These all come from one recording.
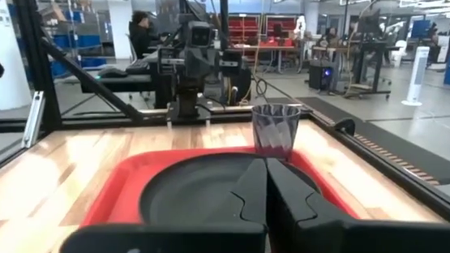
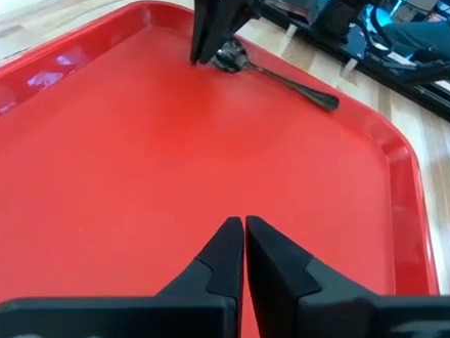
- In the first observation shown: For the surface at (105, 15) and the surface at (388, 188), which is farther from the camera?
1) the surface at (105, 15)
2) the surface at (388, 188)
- 1)
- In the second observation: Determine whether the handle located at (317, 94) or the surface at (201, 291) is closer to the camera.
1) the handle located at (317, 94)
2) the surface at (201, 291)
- 2)
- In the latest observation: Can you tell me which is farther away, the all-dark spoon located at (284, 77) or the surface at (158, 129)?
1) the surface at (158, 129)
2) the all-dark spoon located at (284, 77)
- 2)
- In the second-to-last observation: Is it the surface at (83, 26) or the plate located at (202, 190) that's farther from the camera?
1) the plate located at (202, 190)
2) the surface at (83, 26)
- 2)
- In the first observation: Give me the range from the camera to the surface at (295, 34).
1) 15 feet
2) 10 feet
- 1)
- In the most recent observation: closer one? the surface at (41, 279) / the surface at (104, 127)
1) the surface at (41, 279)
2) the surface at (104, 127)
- 1)
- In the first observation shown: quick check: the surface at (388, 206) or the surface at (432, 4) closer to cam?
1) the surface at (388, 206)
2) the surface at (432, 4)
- 1)
